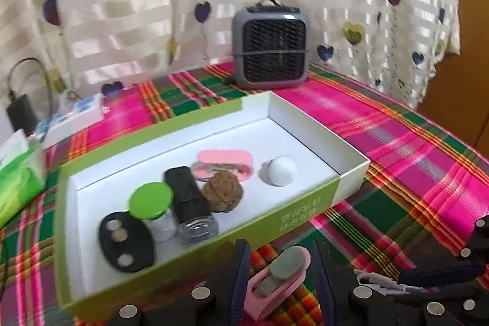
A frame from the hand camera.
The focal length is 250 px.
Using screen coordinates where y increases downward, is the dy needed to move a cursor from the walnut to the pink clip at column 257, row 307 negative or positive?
positive
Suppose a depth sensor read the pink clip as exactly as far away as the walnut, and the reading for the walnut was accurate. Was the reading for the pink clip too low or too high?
too high
